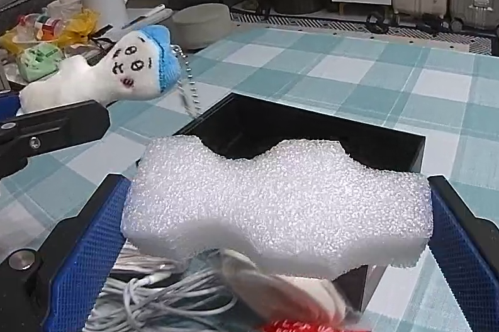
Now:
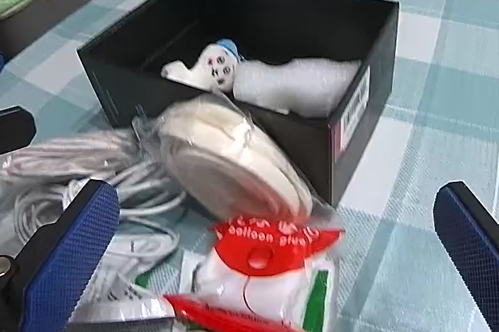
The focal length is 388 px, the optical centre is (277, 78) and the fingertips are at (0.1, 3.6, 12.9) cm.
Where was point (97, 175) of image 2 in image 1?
[155, 275]
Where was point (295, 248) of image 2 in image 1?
out of view
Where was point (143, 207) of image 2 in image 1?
[198, 308]
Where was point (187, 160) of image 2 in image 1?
[244, 277]
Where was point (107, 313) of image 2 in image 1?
out of view
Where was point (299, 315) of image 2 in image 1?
out of view
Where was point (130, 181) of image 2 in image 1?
[189, 287]
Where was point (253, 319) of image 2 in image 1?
out of view
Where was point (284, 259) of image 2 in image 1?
out of view
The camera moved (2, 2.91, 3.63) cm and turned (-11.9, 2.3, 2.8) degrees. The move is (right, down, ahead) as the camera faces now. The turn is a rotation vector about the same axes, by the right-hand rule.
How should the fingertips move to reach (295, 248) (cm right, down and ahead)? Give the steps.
Same point in image 1: out of view, so can't triangulate
Depth ≈ 15.8 cm
Right of the camera ≈ 0.8 cm
Down from the camera ≈ 7.4 cm
Offset = (right, down, depth) - fingertips = (0.8, 7.4, 15.8) - (0.1, 3.6, 12.9) = (0.7, 3.8, 2.9) cm
Between the fingers? no
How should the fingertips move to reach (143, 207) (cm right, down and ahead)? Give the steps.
Same point in image 1: (198, 308)
Lens distortion: noticeable, but triangulation still works here
Without the rotation = (198, 308) rotated by (11.9, -2.3, -2.8) degrees = (198, 215)
Disparity in x = 198 - 143 = 55 px
Pixels from centre = 198 - 277 = -79 px
Depth = (focal length · move right - pixels from centre · move ahead) / disparity = (388 · 2 - (-79) · 3.63) / 55 = (776 - (-286.77)) / 55 = 1062.77 / 55 = 19.3 cm
Right of the camera ≈ -7.3 cm
Down from the camera ≈ 7.0 cm
Offset = (right, down, depth) - fingertips = (-7.3, 7.0, 19.3) - (0.1, 3.6, 12.9) = (-7.4, 3.4, 6.4) cm
Between the fingers? no
